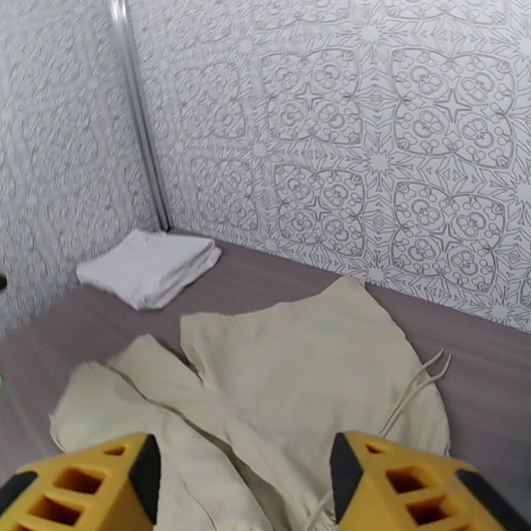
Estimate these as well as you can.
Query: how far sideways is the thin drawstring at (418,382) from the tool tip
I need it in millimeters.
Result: 214 millimeters to the right.
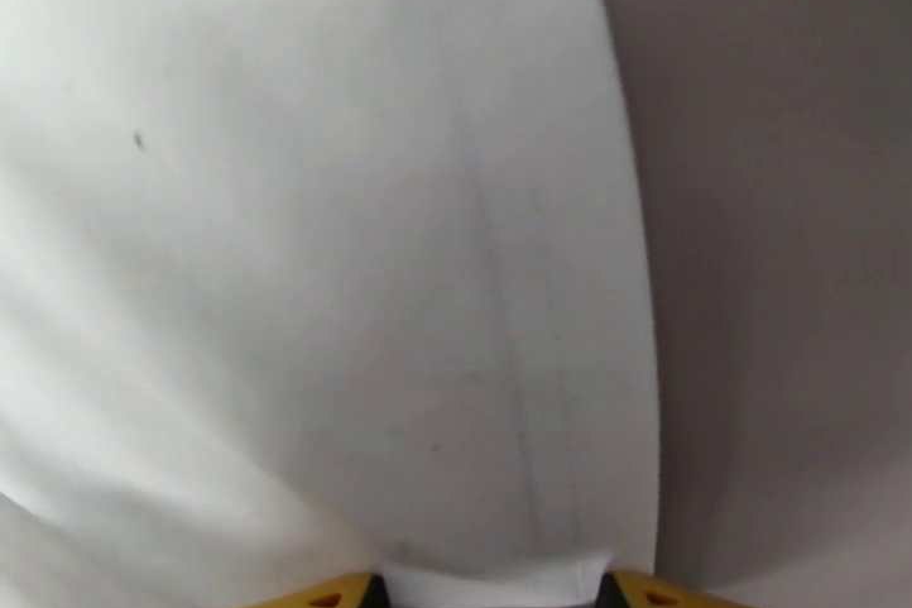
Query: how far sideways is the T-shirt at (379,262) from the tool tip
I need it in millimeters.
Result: 19 millimeters to the left.
